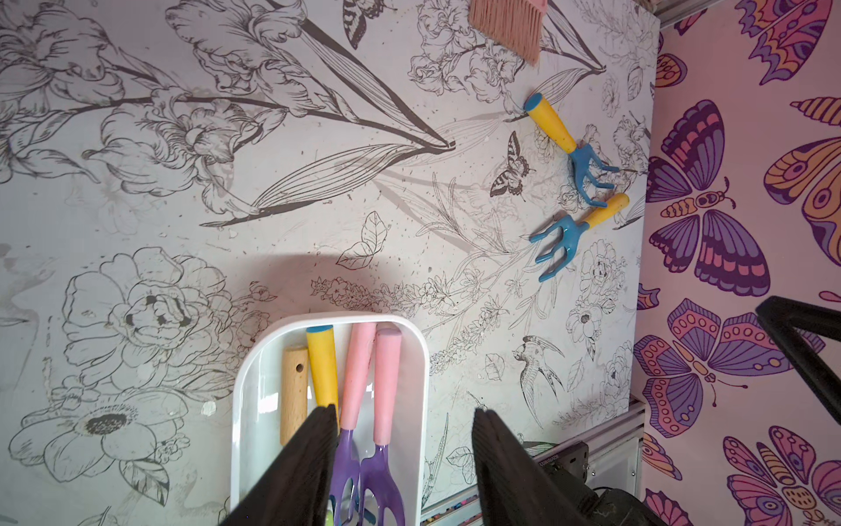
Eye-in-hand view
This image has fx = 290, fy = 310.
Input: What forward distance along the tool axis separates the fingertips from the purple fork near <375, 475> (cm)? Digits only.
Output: 10.9
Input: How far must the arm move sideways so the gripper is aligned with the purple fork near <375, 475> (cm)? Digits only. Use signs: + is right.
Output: -3.1
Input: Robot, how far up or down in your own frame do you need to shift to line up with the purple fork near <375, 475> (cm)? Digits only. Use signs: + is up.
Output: -22.7
